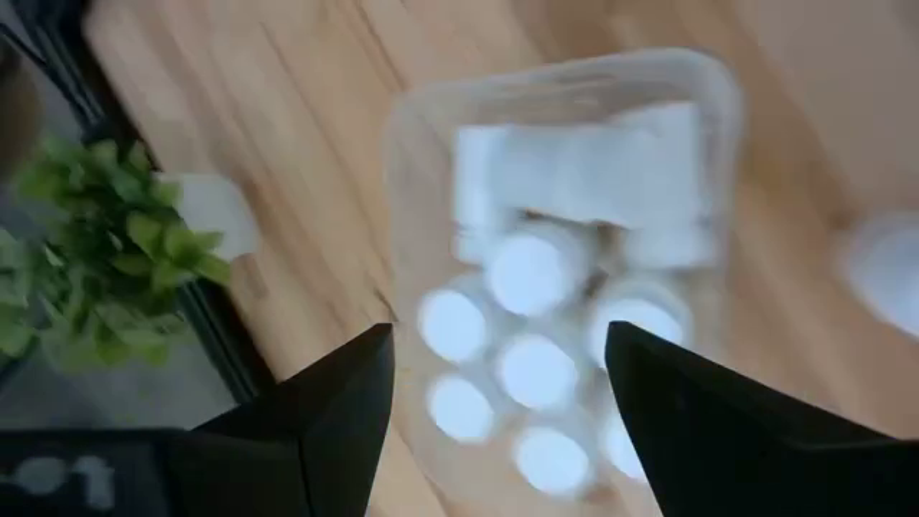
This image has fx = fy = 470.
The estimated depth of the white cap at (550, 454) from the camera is 210 mm.
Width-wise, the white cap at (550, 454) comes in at 36 mm.
